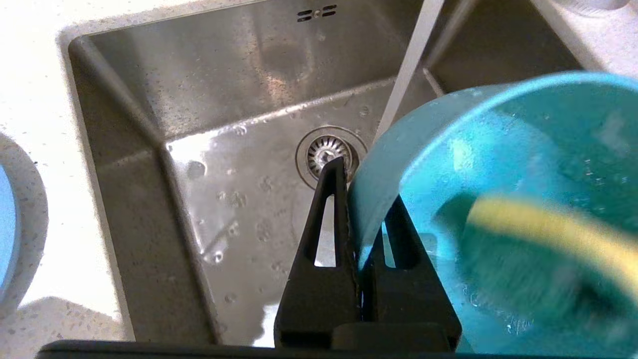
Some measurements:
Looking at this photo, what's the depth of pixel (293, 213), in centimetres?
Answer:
45.5 centimetres
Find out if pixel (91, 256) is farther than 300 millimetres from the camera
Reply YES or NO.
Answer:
NO
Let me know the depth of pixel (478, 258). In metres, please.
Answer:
0.150 metres
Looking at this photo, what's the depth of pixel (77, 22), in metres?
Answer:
0.302 metres
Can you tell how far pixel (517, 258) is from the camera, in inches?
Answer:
5.5 inches
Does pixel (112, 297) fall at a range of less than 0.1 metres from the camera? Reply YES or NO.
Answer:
NO
